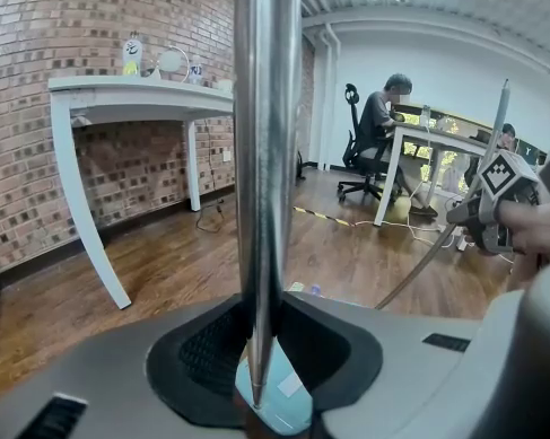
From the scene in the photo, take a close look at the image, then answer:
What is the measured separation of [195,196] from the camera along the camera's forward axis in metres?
1.214

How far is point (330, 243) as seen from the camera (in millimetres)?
1015

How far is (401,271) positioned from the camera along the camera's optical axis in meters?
0.794

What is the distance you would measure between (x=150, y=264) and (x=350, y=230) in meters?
1.228

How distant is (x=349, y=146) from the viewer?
165.3 centimetres

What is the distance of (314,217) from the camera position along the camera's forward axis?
1.314 meters

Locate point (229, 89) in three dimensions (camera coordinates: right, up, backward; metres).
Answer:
(-0.211, 0.627, -0.670)

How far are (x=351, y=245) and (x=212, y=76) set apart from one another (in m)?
1.613

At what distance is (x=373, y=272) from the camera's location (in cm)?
79.2

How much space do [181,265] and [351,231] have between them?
106.6 centimetres

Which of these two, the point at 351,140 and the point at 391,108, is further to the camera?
the point at 391,108

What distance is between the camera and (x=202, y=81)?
3.229 feet

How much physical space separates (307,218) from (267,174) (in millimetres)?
1256

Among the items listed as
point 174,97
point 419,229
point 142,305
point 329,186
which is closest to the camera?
point 174,97

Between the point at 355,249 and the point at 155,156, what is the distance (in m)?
1.381

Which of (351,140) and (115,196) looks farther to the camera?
(351,140)

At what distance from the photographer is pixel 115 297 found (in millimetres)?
441

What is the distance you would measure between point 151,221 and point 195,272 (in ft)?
2.043

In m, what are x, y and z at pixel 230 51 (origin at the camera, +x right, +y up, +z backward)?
(-0.363, 1.478, -1.058)

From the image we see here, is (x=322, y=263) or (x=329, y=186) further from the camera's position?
(x=329, y=186)

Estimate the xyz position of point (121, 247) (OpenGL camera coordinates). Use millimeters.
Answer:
(-876, -183, -763)

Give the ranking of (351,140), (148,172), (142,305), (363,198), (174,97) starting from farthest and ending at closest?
1. (363,198)
2. (351,140)
3. (148,172)
4. (142,305)
5. (174,97)

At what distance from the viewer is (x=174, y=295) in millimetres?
593
